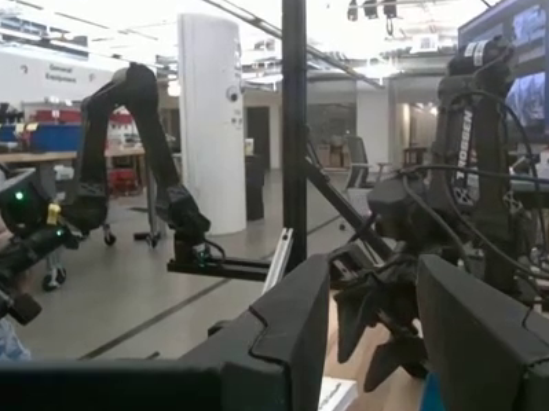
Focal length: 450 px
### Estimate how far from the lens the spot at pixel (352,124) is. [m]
5.005 m.

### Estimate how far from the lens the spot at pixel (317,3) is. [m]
5.004 m.

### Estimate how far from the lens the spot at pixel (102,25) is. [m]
5.173 m.

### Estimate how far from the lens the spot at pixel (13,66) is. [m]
5.055 m.

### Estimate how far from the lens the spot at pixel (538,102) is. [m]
1.005 m.

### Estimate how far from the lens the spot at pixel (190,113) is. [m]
4.444 m.

